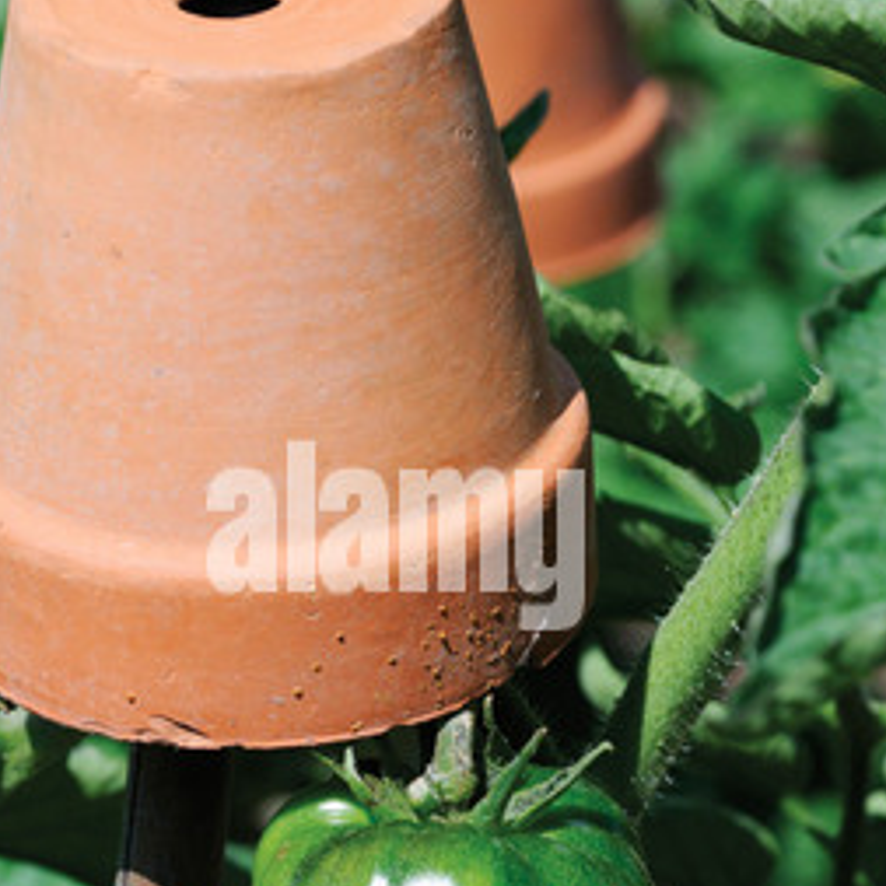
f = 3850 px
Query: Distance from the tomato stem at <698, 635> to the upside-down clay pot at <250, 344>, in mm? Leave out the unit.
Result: 106
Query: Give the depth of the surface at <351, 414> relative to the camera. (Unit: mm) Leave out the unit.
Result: 598
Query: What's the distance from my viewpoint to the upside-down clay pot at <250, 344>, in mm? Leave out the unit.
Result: 592
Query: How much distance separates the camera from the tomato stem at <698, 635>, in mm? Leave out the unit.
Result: 653
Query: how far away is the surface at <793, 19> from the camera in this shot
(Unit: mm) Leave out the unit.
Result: 624
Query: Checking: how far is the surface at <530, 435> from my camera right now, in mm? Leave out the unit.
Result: 624
